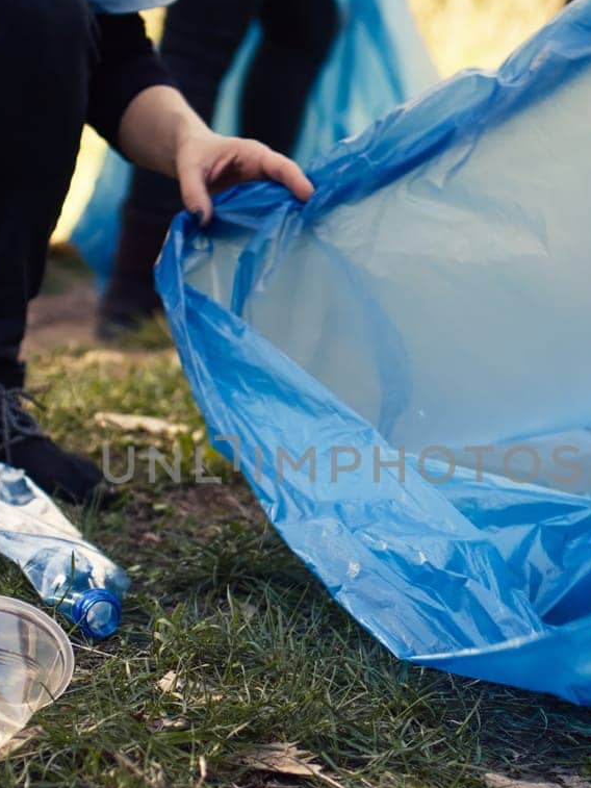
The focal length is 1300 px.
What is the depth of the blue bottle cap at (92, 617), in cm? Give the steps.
Edges: (68, 614), (121, 614)
True size: about 5.3 cm
Apparent size = 121 - 68 = 53 px
Depth = focal length * true size / apparent size = 1300 * 5.3 / 53 = 130.0 cm
